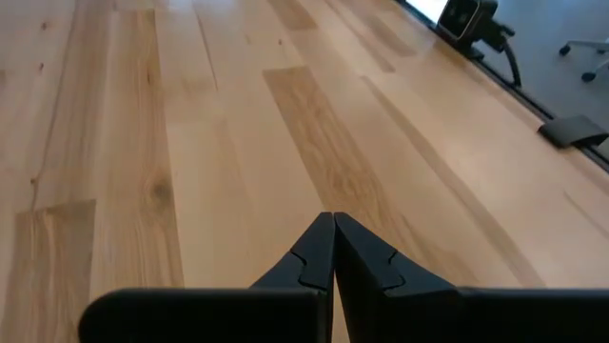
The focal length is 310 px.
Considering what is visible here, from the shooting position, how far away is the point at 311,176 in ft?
0.727

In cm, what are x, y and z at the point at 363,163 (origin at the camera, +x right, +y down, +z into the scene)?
(4.4, -0.9, 23.5)

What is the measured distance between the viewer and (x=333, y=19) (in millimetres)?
390

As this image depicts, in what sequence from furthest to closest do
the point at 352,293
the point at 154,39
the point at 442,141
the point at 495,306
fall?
the point at 154,39
the point at 442,141
the point at 352,293
the point at 495,306

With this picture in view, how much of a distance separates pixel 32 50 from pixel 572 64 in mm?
2903

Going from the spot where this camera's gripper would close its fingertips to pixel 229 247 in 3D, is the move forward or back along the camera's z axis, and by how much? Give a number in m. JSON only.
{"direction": "forward", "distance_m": 0.071}

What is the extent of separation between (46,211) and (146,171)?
59 mm

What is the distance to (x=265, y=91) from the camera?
27.9 cm

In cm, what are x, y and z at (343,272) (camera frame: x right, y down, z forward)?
(1.0, 2.8, 8.7)

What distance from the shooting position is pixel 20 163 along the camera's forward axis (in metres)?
0.203

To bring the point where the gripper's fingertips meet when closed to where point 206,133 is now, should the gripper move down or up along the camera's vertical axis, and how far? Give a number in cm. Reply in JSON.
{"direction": "up", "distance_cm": 5.1}

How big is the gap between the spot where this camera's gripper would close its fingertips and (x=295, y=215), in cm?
9.2

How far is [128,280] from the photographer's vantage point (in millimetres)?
163

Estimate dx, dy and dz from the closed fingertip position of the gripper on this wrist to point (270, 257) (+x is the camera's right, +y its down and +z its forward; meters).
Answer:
(-0.031, 0.029, 0.070)

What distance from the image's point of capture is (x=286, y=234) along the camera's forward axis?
19.0 centimetres

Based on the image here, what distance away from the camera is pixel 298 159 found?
0.231 m

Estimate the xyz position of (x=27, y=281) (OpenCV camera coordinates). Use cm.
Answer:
(-14.4, 5.5, 15.7)

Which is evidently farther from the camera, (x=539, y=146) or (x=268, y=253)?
(x=539, y=146)

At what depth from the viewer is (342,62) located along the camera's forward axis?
0.326 m

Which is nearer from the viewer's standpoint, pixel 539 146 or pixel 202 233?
pixel 202 233

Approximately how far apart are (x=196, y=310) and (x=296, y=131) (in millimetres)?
220

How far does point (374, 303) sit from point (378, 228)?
141mm

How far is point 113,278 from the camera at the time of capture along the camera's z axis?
16.3cm

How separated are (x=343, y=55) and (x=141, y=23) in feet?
0.741

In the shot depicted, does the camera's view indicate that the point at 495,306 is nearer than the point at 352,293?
Yes

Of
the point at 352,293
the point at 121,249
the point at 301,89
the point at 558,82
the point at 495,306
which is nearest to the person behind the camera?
the point at 495,306

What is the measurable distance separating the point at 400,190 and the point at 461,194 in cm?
4.7
